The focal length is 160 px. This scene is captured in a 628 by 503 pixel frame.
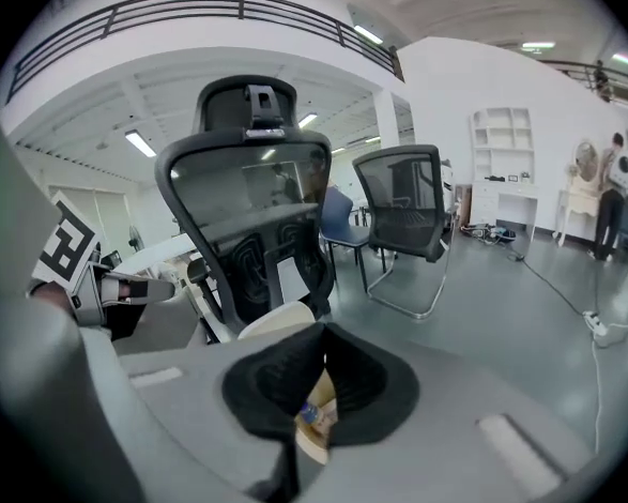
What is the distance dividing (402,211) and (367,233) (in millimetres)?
424

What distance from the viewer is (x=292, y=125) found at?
424mm

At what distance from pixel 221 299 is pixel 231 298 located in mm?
43

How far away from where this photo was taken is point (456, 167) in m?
1.953

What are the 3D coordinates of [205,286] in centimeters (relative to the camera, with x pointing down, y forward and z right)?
(15.0, 61.6, -45.8)

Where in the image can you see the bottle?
(310, 409)

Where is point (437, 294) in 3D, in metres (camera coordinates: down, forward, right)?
(0.325, 0.962, 0.879)

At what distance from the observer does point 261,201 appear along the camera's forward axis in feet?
1.498

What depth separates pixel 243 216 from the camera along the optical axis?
0.442 m

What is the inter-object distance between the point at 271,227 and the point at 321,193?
220mm

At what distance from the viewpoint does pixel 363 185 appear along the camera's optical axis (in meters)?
0.926

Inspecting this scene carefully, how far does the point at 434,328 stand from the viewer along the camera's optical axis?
0.778 metres

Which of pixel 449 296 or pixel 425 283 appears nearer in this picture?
pixel 449 296

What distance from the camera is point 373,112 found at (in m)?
2.860

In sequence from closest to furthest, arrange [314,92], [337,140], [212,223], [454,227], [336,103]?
[212,223] < [454,227] < [314,92] < [336,103] < [337,140]

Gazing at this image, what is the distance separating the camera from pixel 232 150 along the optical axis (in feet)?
1.068

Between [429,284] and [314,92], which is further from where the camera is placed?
[314,92]

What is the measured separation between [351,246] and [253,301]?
791 millimetres
